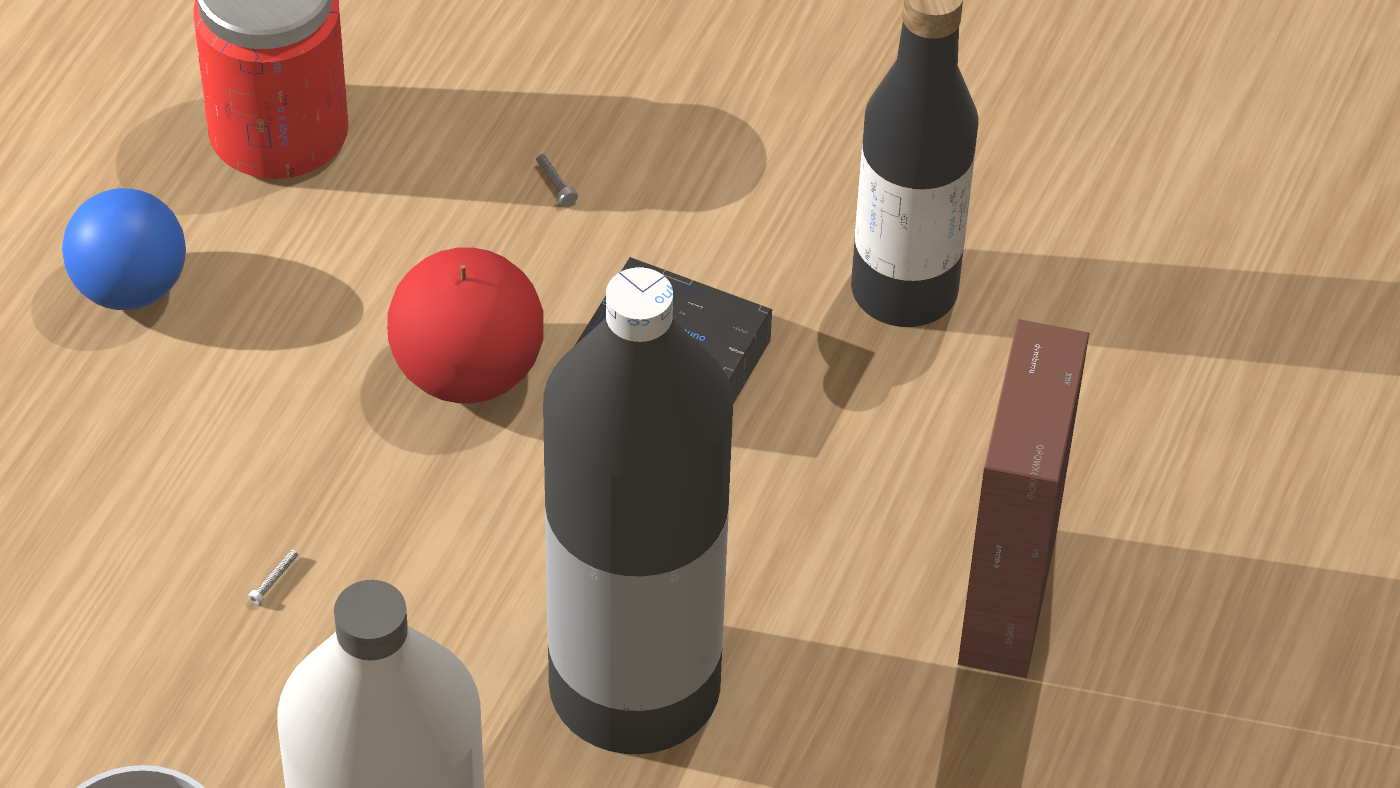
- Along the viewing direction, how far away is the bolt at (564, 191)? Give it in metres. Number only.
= 2.09
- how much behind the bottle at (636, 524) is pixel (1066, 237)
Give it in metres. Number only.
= 0.37
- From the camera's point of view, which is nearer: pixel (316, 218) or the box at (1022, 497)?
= box at (1022, 497)
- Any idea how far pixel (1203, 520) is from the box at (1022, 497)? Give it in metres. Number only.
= 0.21
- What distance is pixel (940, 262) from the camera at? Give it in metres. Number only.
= 2.01
